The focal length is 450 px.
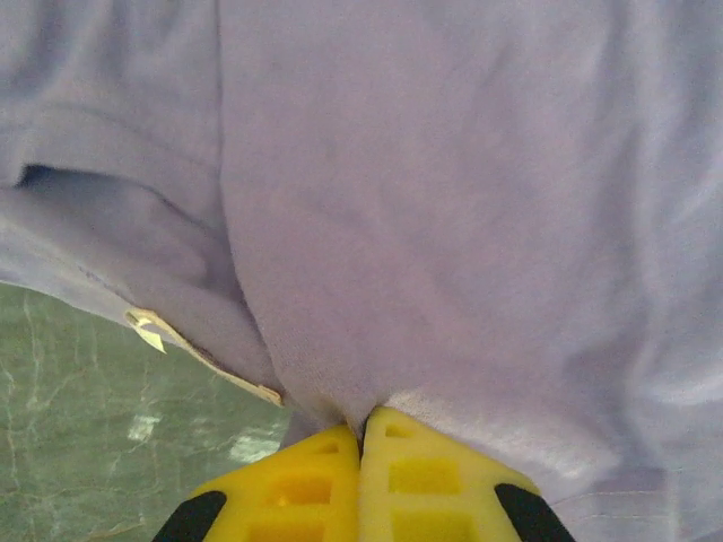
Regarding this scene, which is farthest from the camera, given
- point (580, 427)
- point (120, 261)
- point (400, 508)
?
point (580, 427)

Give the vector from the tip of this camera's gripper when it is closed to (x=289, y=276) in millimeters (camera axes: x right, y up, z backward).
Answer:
(-21, 33, -42)

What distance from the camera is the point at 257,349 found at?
13.7 centimetres

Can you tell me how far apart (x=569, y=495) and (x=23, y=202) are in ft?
0.666

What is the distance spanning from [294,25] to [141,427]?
0.453ft

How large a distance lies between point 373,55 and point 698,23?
0.101 metres

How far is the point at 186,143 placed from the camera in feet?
0.435

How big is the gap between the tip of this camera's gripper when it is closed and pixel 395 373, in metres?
0.047

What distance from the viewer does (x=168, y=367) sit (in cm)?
14.7

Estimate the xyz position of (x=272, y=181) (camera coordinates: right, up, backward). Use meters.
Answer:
(-0.025, 0.027, -0.134)

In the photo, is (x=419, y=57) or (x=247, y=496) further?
(x=419, y=57)

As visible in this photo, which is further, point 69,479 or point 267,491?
point 69,479

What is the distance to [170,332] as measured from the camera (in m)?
0.134

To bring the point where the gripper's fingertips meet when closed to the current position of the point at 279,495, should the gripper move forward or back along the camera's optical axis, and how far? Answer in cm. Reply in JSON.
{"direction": "back", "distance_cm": 2.3}

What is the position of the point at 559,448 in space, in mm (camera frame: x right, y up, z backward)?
(69, -60, -150)

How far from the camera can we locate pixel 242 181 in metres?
0.133

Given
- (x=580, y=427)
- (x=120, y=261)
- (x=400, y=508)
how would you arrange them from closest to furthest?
(x=400, y=508)
(x=120, y=261)
(x=580, y=427)

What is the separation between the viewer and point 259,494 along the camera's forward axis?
65 mm

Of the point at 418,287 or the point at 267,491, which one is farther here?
the point at 418,287

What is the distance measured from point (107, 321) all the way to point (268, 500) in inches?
4.11

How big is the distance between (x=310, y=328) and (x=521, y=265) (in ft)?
0.234

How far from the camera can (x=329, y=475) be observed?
0.228ft

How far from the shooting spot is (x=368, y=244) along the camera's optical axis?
0.138 metres

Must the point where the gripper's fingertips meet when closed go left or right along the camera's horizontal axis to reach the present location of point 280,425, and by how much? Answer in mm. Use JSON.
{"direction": "left", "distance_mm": 27}

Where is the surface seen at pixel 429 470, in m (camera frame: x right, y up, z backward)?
(0.012, -0.032, -0.071)

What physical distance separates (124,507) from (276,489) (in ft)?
0.385

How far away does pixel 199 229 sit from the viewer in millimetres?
136
